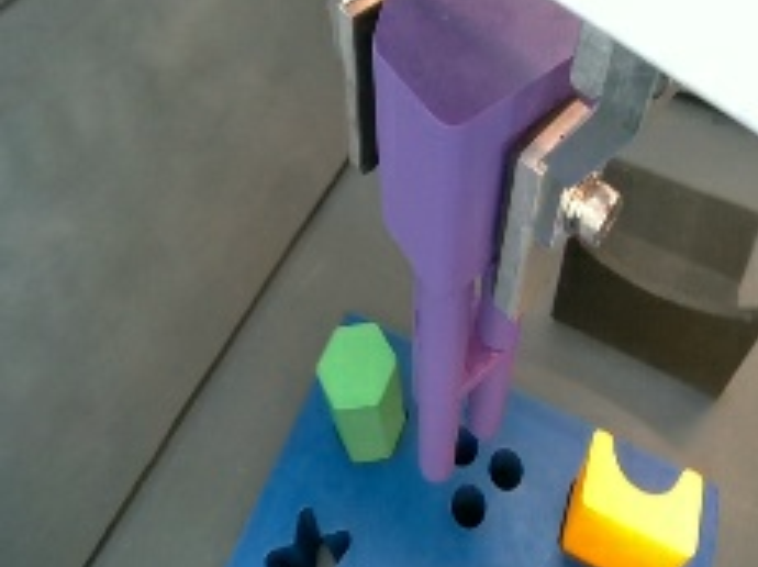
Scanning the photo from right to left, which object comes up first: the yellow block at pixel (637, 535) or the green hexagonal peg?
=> the yellow block
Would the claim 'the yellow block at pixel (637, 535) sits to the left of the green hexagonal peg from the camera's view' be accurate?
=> no
